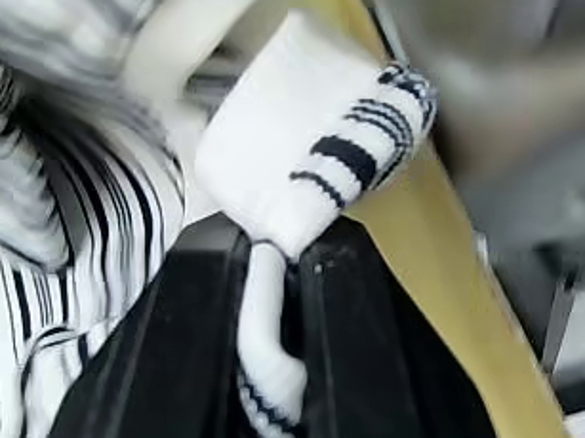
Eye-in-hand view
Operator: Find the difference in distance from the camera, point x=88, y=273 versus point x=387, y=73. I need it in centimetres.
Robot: 10.6 centimeters
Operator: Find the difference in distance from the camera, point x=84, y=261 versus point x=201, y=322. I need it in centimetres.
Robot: 12.7 centimeters
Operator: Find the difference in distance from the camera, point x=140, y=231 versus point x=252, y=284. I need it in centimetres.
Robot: 11.8 centimeters
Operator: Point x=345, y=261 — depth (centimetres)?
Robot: 7.0 centimeters
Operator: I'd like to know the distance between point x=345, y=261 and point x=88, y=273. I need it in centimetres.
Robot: 13.9 centimeters
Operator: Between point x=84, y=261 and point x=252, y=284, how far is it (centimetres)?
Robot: 13.7 centimeters
